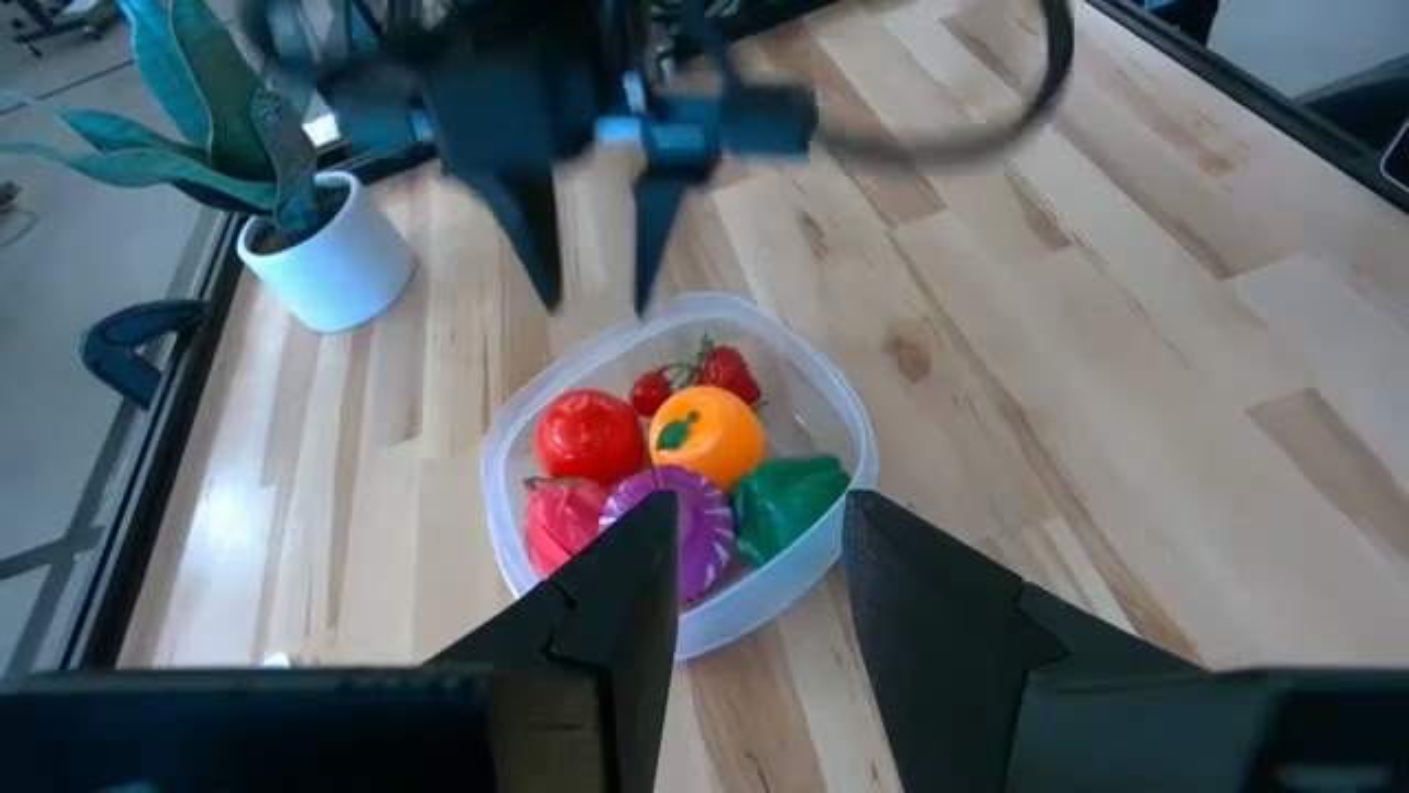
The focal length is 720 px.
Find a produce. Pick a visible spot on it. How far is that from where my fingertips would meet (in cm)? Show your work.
Where the fingertips would meet: at (776, 528), depth ≈ 11.0 cm
Produce: at (670, 452), depth ≈ 31.2 cm
Forward = object depth - fingertip depth = 31.2 - 11.0 = 20.2 cm
Right of the fingertips ≈ -2.8 cm
Down from the fingertips ≈ 0.2 cm
Distance = sqrt(forward^2 + right^2 + down^2) = sqrt(20.2^2 + (-2.8)^2 + 0.2^2) = 20.4 cm
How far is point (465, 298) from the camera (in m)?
0.514
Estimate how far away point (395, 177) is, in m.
0.657
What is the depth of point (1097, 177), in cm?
41.9
